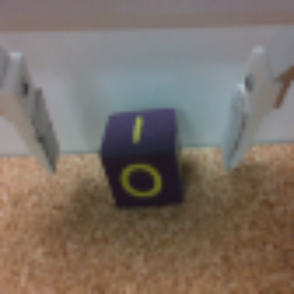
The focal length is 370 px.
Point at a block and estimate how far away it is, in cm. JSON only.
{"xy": [141, 152], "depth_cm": 16.8}
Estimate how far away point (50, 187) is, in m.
0.214
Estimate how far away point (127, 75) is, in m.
0.200
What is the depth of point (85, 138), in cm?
22.6
